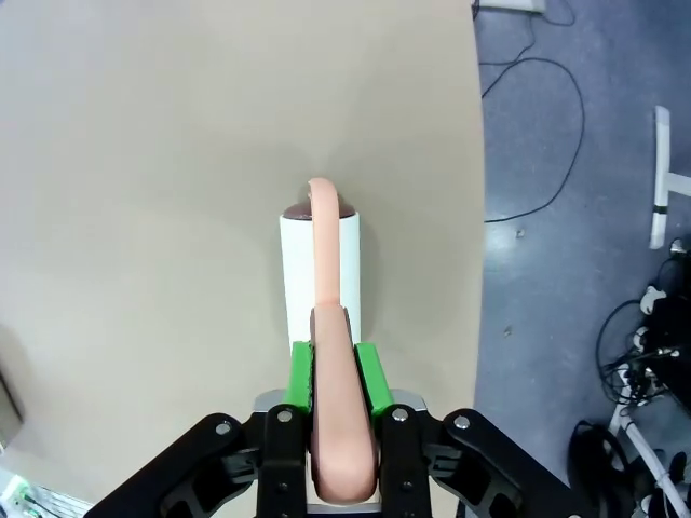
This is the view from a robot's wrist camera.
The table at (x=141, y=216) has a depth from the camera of 9.9 inches.
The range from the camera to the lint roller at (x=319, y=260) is 7.4 inches.
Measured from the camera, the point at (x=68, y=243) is 10.3 inches away.
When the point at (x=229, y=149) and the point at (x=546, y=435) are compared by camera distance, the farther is the point at (x=546, y=435).
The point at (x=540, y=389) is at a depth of 42.3 inches.
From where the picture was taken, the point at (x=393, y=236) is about 9.8 inches away.
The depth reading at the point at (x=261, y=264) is 10.2 inches.
